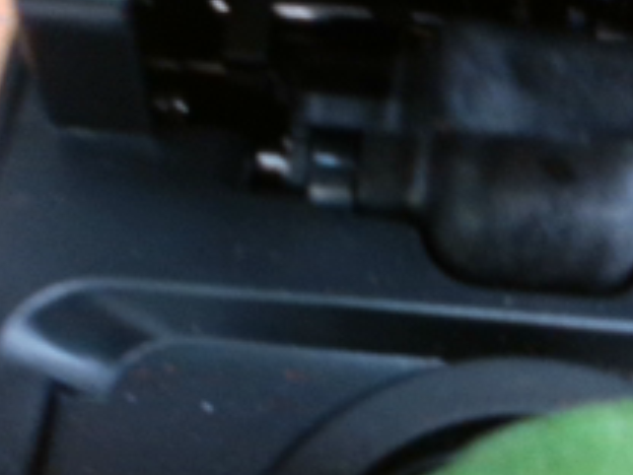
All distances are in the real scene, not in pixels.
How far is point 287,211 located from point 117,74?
0.022 m

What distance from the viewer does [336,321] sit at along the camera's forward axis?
0.094 meters

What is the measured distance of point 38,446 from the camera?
0.088m

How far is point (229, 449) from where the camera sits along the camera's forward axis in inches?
3.65

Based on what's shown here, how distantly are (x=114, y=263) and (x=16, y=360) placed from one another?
13 millimetres

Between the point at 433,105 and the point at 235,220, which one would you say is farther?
the point at 235,220

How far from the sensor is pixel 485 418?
0.088 metres

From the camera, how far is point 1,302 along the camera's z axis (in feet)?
0.295

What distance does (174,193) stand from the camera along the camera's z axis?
3.80 inches

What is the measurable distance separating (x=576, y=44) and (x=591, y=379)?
0.035m

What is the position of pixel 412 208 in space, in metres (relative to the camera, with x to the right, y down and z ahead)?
(0.010, -0.003, 0.096)

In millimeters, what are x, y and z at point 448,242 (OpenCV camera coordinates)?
(13, 0, 94)

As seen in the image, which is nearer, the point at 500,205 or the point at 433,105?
the point at 433,105

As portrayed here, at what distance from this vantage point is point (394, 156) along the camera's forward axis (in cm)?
9.6

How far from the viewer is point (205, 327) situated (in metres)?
0.097

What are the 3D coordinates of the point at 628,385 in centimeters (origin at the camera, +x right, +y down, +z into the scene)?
(3.0, 1.4, 9.1)

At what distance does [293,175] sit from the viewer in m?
0.099

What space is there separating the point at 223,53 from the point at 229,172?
0.017 meters
